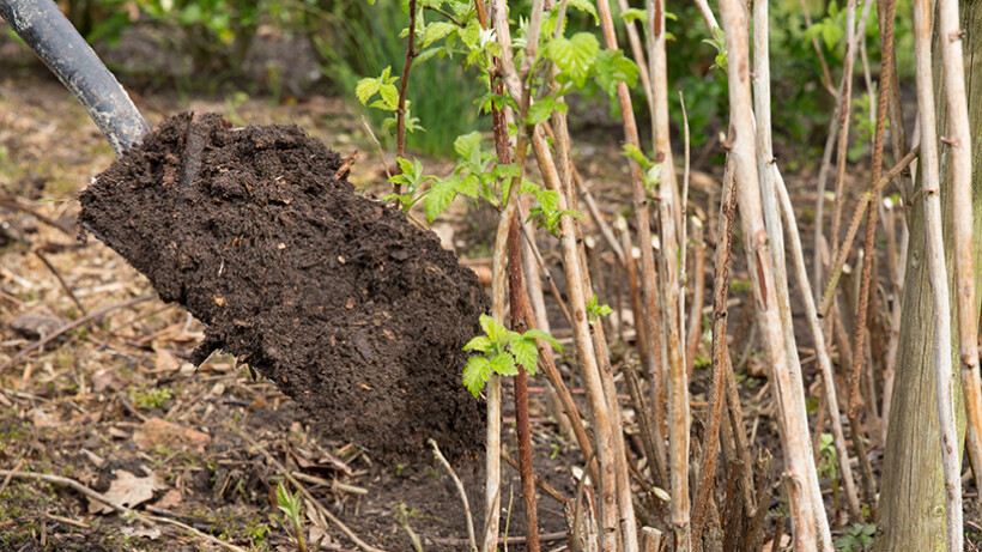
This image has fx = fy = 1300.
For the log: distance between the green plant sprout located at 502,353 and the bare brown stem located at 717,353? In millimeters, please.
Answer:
150
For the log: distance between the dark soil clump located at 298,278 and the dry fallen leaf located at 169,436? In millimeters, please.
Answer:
417
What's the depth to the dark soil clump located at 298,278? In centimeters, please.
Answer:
87.7
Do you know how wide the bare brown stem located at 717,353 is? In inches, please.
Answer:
0.4
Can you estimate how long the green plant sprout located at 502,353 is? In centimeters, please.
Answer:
5.6
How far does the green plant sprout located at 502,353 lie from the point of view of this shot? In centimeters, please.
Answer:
78.9
